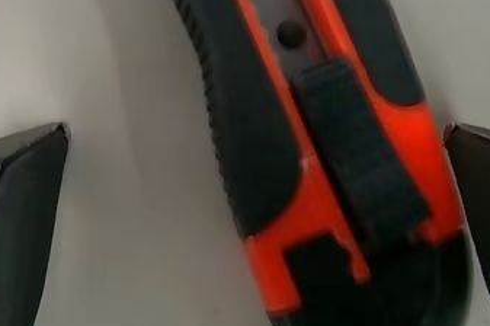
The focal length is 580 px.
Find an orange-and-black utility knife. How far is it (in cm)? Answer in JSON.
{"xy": [338, 179], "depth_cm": 8.9}
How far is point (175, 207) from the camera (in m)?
0.10
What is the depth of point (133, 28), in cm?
10.4
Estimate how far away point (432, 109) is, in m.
0.11
